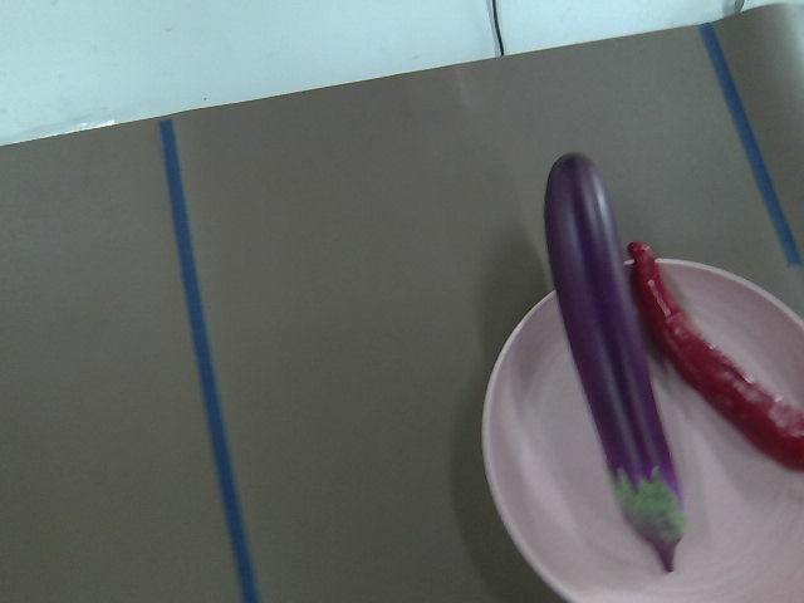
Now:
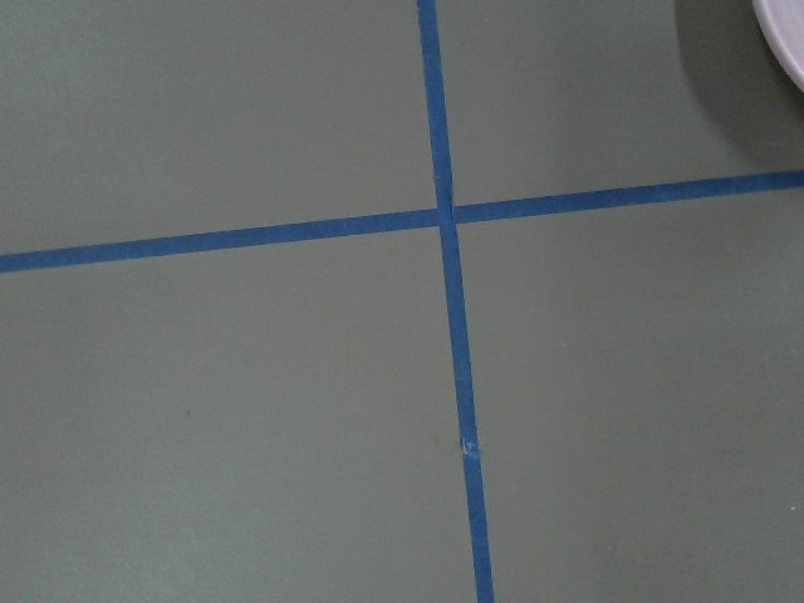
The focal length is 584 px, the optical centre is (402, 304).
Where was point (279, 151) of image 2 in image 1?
out of view
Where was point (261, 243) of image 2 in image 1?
out of view
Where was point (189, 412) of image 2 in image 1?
out of view
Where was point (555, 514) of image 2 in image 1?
out of view
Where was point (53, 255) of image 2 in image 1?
out of view
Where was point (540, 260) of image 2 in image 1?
out of view
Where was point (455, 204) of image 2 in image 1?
out of view
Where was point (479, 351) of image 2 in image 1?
out of view
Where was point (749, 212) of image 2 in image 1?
out of view
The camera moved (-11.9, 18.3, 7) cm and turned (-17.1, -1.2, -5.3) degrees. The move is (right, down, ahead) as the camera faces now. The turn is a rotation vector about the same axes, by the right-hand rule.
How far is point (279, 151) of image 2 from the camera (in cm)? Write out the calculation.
Same point in image 1: out of view, so can't triangulate
Estimated depth ≈ 32.6 cm
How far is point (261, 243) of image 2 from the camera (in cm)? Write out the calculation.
Same point in image 1: out of view, so can't triangulate
Estimated depth ≈ 33.1 cm
